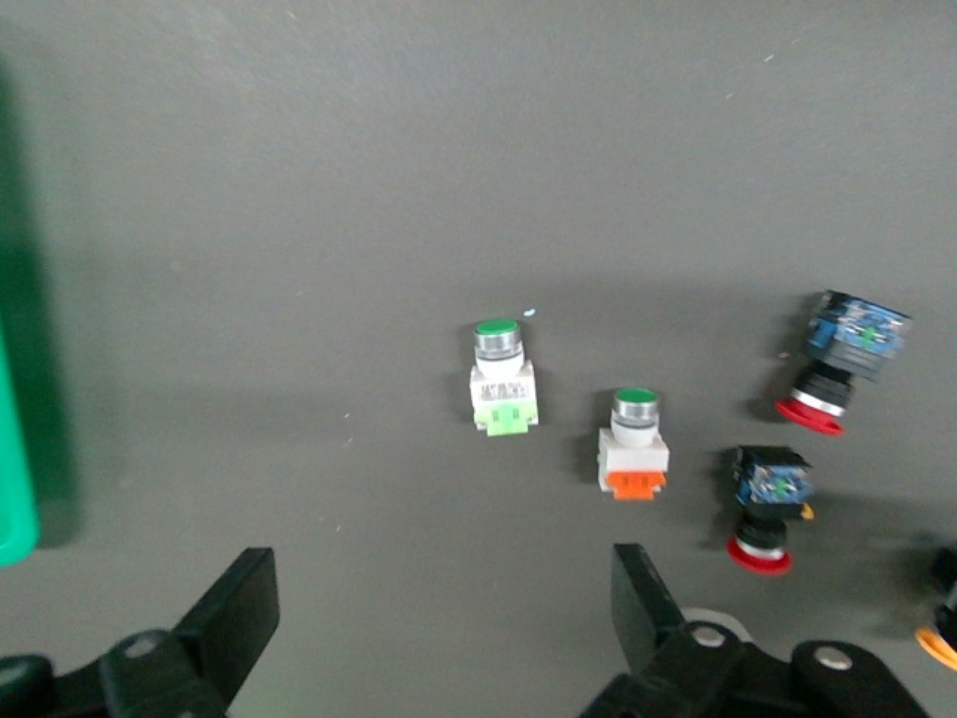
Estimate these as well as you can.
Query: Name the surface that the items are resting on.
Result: A plain gray surface
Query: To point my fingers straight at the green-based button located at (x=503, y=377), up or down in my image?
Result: Up
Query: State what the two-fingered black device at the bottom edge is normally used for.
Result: It is used for grasping and picking up objects.
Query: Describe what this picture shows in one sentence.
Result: A black robotic gripper is above a gray surface with several push-button switches scattered on it and part of a green object at the left edge.
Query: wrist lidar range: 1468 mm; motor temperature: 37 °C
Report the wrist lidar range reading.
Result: 1468 mm
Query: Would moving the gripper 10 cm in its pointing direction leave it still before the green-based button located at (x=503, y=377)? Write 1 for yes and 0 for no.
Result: 1
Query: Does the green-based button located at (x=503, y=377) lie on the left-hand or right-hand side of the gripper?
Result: Right
